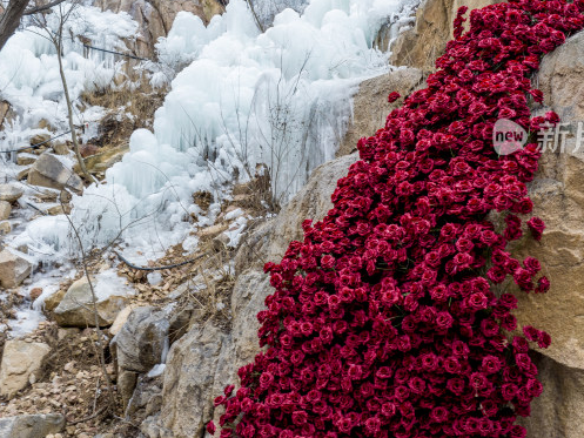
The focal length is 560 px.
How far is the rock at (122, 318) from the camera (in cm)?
385.5
